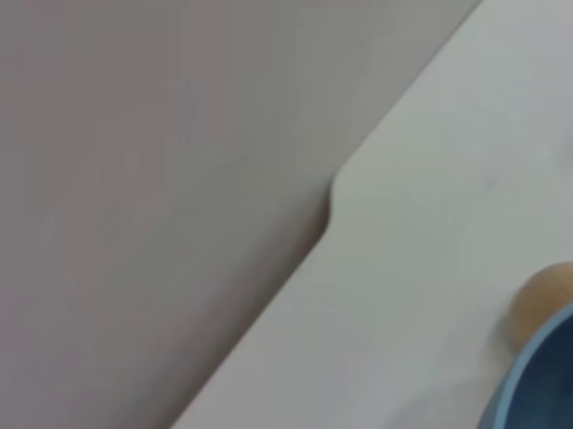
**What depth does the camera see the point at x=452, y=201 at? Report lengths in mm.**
435

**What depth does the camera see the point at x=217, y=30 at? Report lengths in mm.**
319

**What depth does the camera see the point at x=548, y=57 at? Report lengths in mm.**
516

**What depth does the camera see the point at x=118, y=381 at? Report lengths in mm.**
355

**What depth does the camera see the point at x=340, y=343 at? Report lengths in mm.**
380

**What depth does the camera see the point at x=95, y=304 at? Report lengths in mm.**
320

